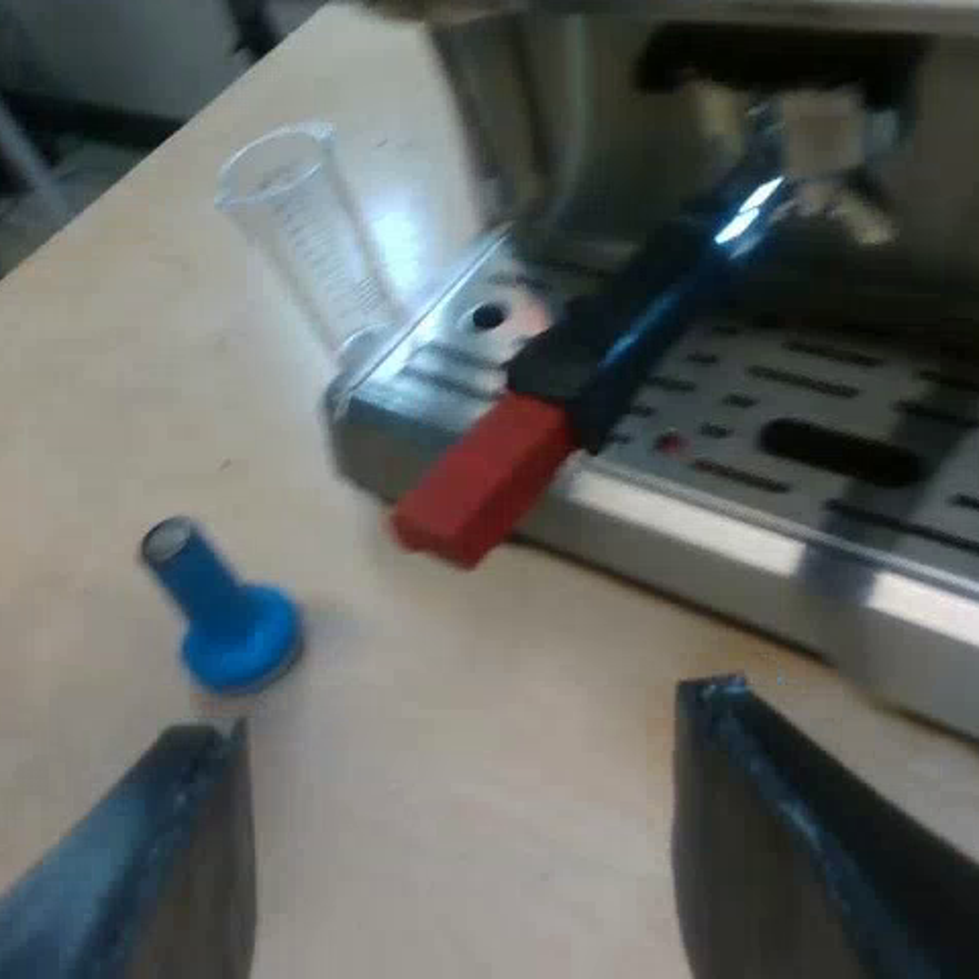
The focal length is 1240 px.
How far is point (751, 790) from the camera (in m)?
0.098
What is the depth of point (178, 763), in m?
0.109
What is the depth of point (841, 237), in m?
0.444
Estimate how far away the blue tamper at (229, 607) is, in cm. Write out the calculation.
True size ≈ 7.2 cm
Edges: (196, 524), (262, 687)
Size in the image = √((262 − 196)² + (687 − 524)²) = 176 px
Distance from the camera = focal length × true size ÷ size in the image = 1240 × 7.2 ÷ 176 = 50.7 cm
